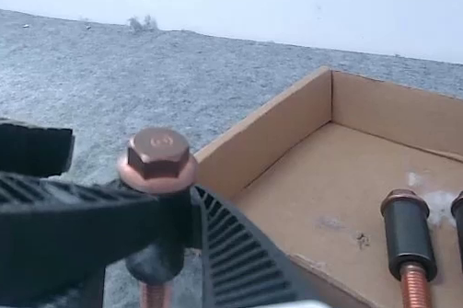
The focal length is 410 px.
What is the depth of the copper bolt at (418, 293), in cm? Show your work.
Real size ≈ 1.0 cm
Endpoints: (402, 296), (428, 292)
Size in the image = sqrt((428 - 402)^2 + (296 - 292)^2) = 26 px
Depth = focal length * real size / size in the image = 410 * 1.0 / 26 = 15.8 cm
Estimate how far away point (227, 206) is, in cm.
11.1
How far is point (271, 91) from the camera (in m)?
0.346
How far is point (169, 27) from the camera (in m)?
0.504
